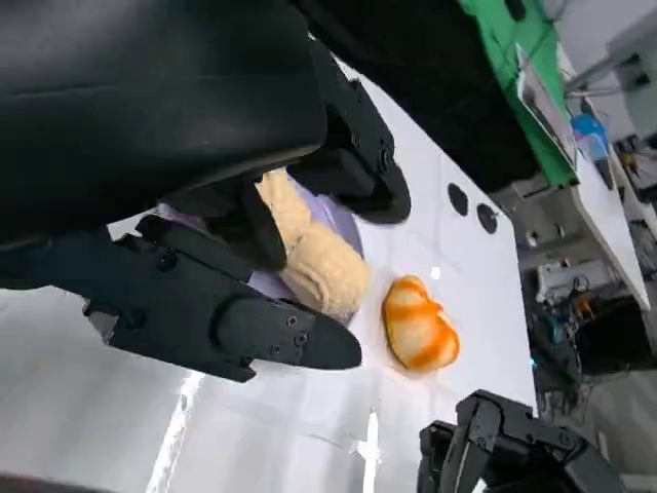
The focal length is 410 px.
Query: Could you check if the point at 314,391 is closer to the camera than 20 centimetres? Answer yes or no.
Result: no
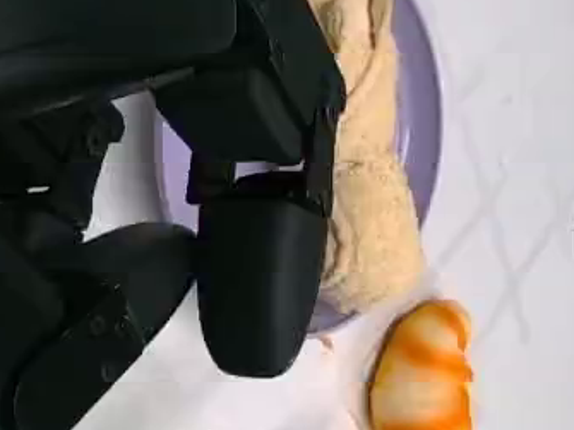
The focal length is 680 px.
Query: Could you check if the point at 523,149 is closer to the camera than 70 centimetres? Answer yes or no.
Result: yes
